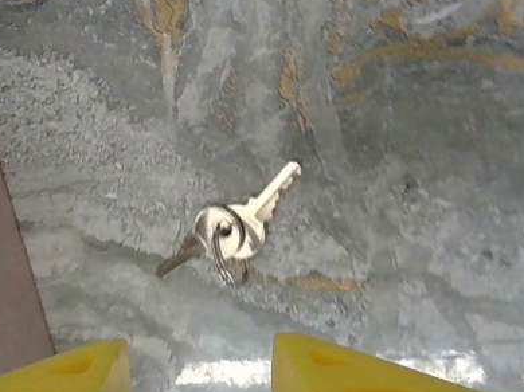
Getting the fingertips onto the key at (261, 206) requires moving 1.5 cm to the right, 0.4 cm up and 4.7 cm forward.
